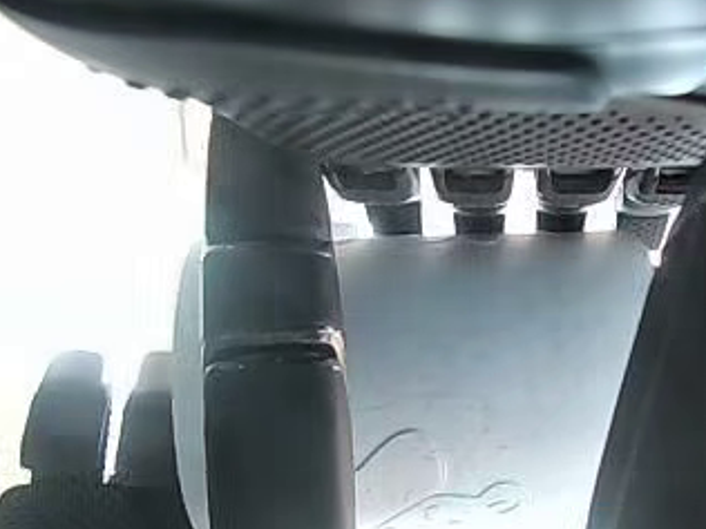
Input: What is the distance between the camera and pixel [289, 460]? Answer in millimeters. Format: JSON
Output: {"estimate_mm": 130}
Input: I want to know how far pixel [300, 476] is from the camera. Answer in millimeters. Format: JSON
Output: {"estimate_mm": 130}
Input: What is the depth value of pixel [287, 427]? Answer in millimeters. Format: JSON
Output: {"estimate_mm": 130}
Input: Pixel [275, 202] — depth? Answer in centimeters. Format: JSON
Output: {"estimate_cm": 14}
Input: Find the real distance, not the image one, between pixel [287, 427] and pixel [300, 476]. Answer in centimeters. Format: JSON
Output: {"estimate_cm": 1}
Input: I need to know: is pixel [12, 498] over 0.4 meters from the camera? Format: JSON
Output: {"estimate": false}
